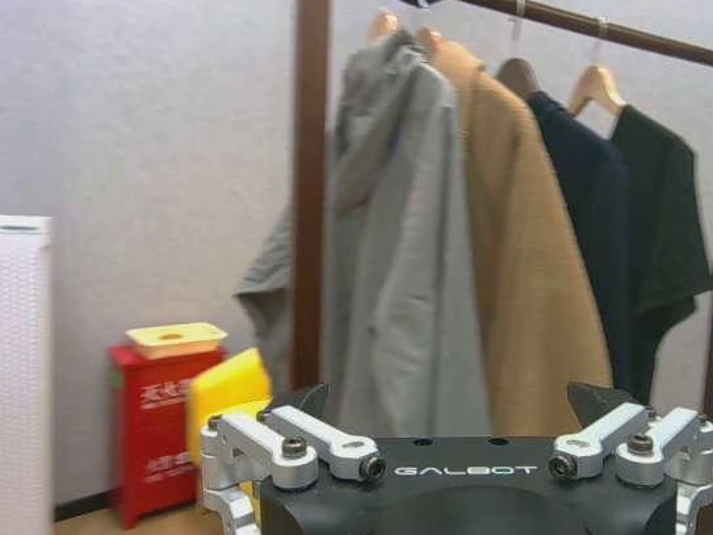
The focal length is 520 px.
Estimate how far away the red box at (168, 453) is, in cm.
181.8
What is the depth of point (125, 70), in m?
1.773
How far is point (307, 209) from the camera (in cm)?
59.6
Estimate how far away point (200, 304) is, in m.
2.039
